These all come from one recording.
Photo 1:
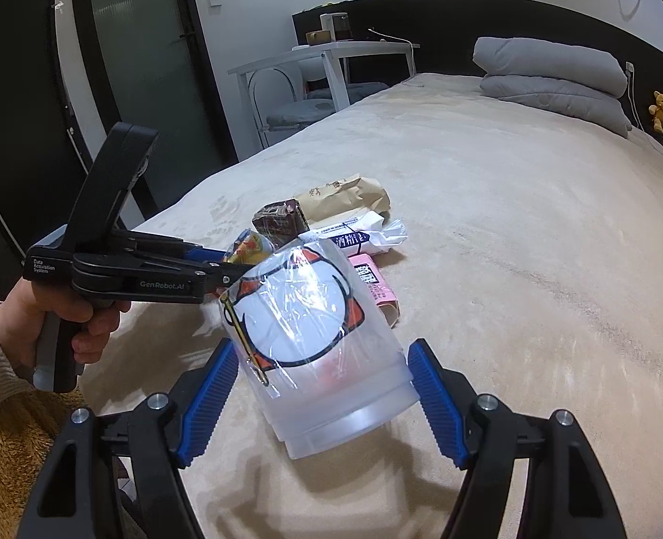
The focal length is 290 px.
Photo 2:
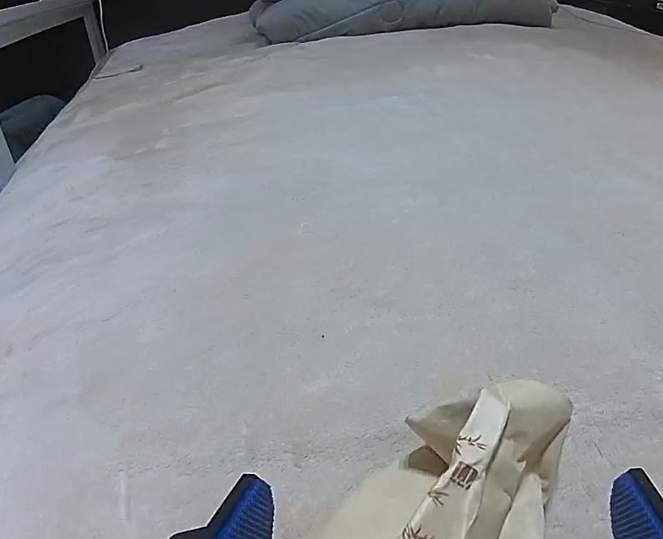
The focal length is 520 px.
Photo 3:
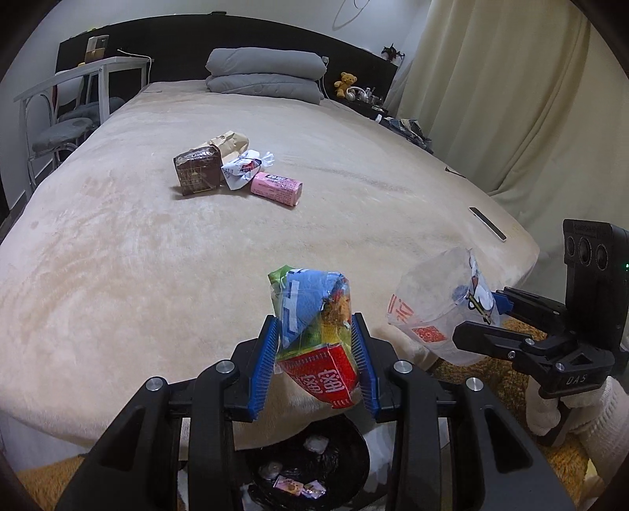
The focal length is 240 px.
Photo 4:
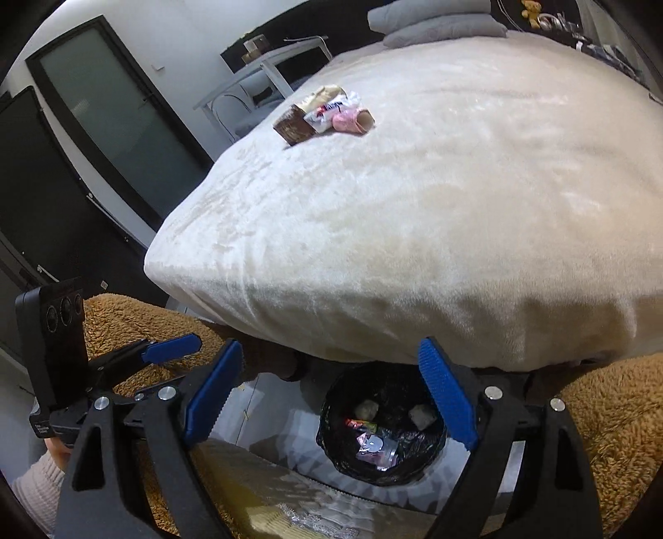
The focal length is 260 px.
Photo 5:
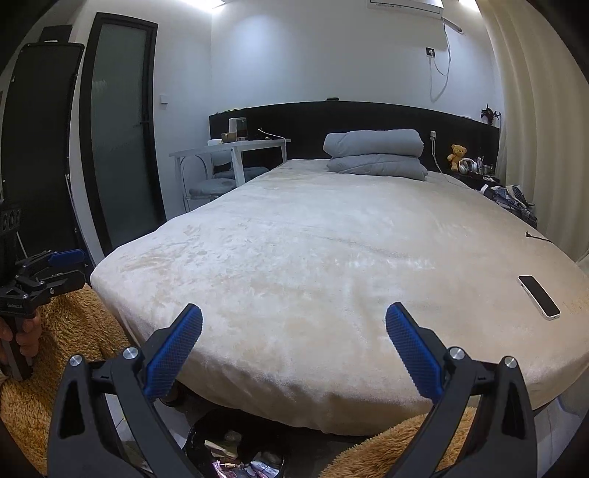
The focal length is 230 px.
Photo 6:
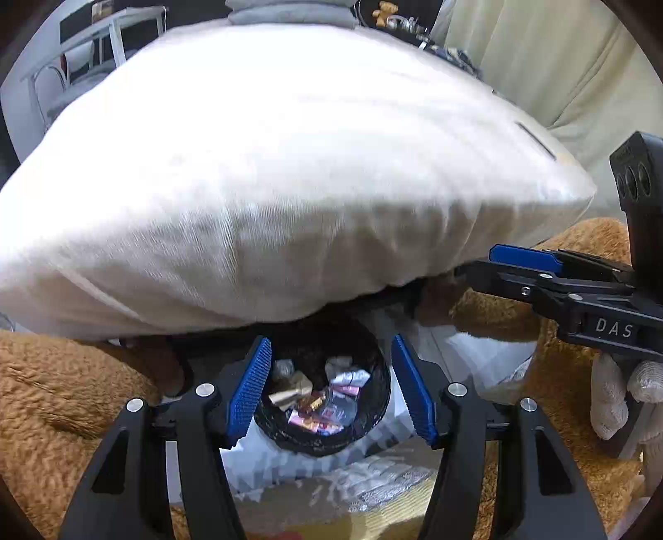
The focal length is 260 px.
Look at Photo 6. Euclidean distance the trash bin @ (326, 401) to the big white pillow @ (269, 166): 455 millimetres.
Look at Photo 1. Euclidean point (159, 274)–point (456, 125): 650 millimetres.
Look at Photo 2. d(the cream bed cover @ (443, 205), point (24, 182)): 502 millimetres.
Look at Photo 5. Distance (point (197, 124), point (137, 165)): 860 millimetres.
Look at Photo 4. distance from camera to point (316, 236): 222 millimetres.
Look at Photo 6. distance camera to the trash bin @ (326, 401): 477 millimetres.
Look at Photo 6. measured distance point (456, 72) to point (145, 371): 1152 millimetres.
